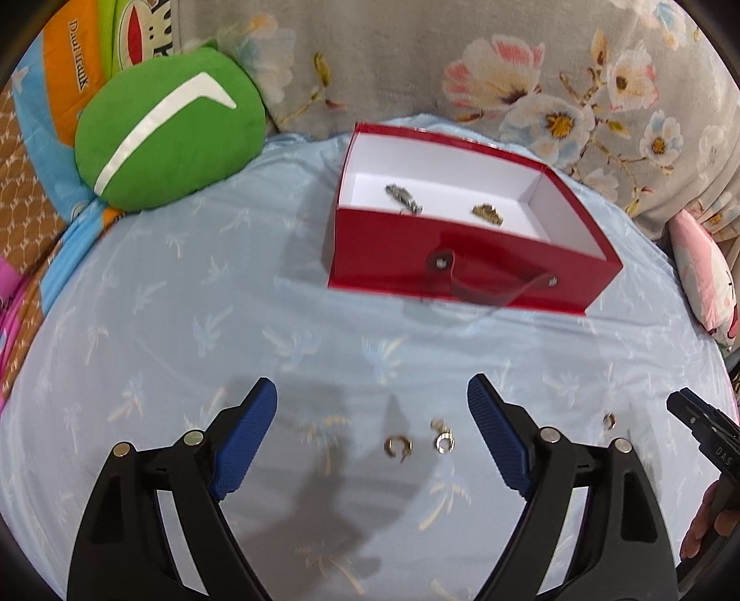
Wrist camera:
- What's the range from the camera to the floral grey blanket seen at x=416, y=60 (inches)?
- 14.1 inches
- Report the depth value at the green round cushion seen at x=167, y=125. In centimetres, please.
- 28.9 centimetres
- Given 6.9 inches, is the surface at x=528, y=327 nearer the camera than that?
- No
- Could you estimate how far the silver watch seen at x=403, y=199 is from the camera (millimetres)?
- 379 millimetres
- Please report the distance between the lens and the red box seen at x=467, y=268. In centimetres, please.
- 25.0 centimetres
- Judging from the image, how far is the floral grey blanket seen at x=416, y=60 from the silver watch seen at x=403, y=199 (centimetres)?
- 27.6 centimetres
